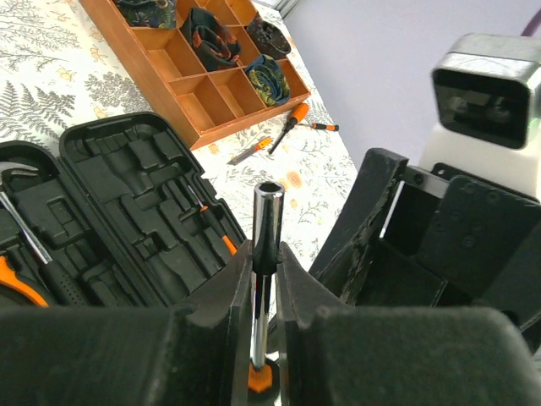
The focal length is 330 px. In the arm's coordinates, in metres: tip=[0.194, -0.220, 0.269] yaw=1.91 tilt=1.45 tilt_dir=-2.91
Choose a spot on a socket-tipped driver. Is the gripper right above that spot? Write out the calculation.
Socket-tipped driver: at (269, 216)
Going straight down, the gripper lands at: (107, 324)
Gap right in the image ≈ -0.024 m, ignoring height (the point only appears right of the landing spot because of the viewpoint)
Gap up in the image ≈ -0.006 m, ignoring height (the point only appears above the landing spot because of the viewpoint)
Image right, in the arm's axes = (cos(yaw), sin(yaw)) = (cos(1.91), sin(1.91)) = (-0.333, 0.943)
Image up, in the arm's axes = (-sin(yaw), cos(yaw)) = (-0.943, -0.333)
Move = gap right × image right + gap up × image up = -0.024 × (-0.333, 0.943) + (-0.006) × (-0.943, -0.333) = (0.014, -0.021) m
Goal = tip + move = (0.194, -0.220) + (0.014, -0.021) = (0.208, -0.241) m
Distance to move = √(0.014² + (-0.021)²) = 0.025 m
Lined up (within 0.02 m)? 0.025 ≥ 0.02, so no
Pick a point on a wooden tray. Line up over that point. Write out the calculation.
Wooden tray: at (198, 97)
Going straight down, the gripper lands at: (107, 324)
Gap right in the image ≈ 0.059 m
Gap up in the image ≈ 0.359 m
Image right, in the arm's axes = (cos(yaw), sin(yaw)) = (cos(1.91), sin(1.91)) = (-0.333, 0.943)
Image up, in the arm's axes = (-sin(yaw), cos(yaw)) = (-0.943, -0.333)
Move = gap right × image right + gap up × image up = 0.059 × (-0.333, 0.943) + 0.359 × (-0.943, -0.333) = (-0.358, -0.064) m
Goal = tip + move = (0.194, -0.220) + (-0.358, -0.064) = (-0.164, -0.284) m
Distance to move = √((-0.358)² + (-0.064)²) = 0.364 m
Already lined up (within 0.02 m)? 0.364 ≥ 0.02, so no
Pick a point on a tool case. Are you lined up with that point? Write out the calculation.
Tool case: at (128, 194)
Going straight down, the gripper lands at: (107, 324)
Gap right in the image ≈ -0.009 m, ignoring height (the point only appears right of the landing spot because of the viewpoint)
Gap up in the image ≈ 0.141 m
Image right, in the arm's axes = (cos(yaw), sin(yaw)) = (cos(1.91), sin(1.91)) = (-0.333, 0.943)
Image up, in the arm's axes = (-sin(yaw), cos(yaw)) = (-0.943, -0.333)
Move = gap right × image right + gap up × image up = -0.009 × (-0.333, 0.943) + 0.141 × (-0.943, -0.333) = (-0.130, -0.055) m
Goal = tip + move = (0.194, -0.220) + (-0.130, -0.055) = (0.064, -0.275) m
Distance to move = √((-0.130)² + (-0.055)²) = 0.141 m
Lined up (within 0.02 m)? 0.141 ≥ 0.02, so no
